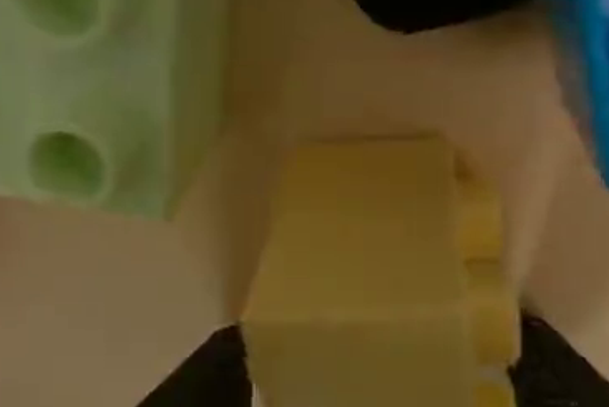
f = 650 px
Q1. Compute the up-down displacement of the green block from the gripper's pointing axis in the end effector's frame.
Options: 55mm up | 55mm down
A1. 55mm up

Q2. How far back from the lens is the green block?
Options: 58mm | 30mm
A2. 58mm

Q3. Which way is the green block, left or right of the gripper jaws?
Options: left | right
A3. left

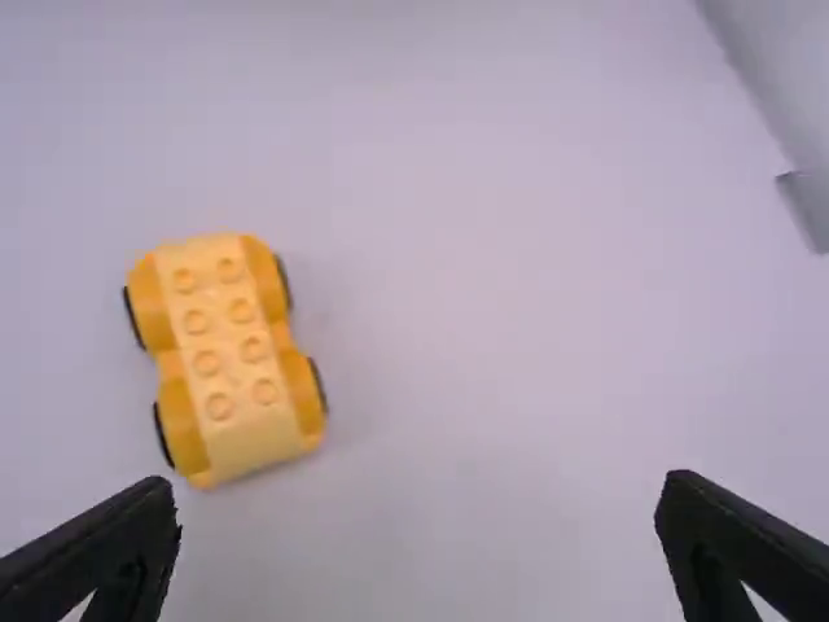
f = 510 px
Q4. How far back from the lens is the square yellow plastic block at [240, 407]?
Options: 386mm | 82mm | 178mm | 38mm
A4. 178mm

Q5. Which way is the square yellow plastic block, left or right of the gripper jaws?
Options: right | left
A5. left

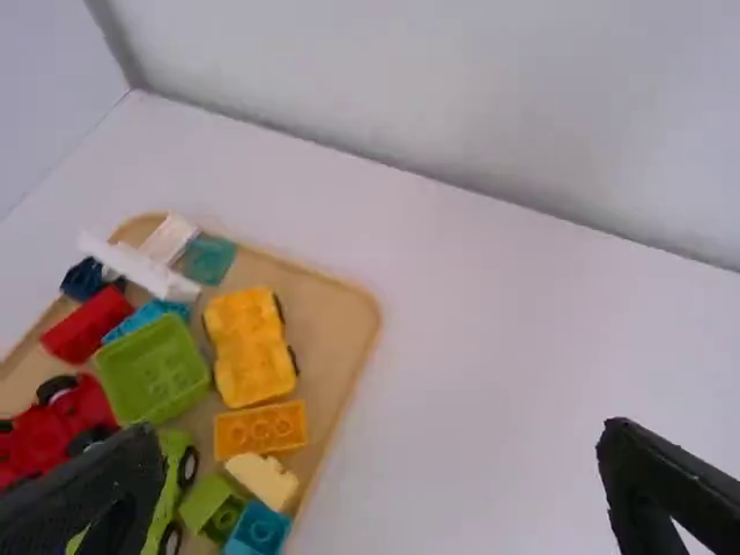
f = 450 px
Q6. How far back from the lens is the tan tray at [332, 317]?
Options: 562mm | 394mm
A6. 394mm

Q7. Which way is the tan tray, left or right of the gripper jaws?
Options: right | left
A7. left

